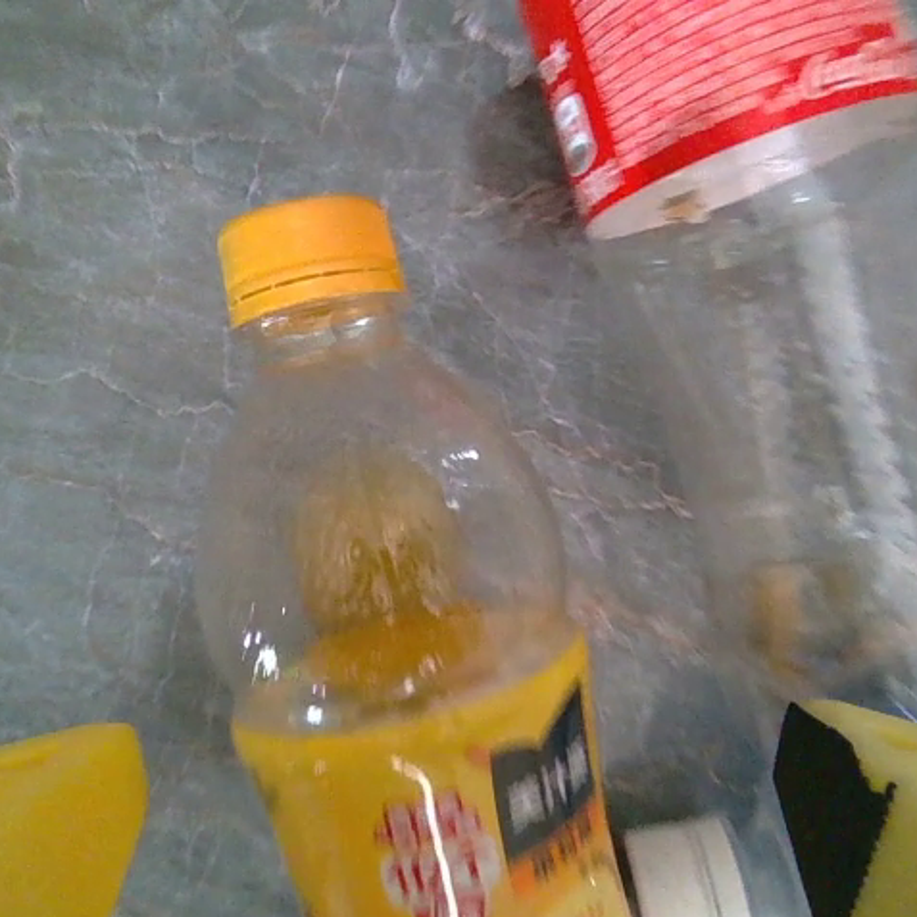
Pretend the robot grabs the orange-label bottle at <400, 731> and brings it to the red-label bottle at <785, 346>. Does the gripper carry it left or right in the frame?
Right
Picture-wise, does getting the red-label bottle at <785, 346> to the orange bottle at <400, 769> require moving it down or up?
Down
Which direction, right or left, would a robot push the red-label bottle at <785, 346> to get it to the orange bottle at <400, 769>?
Left
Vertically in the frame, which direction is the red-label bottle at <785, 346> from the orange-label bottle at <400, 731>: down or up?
Up
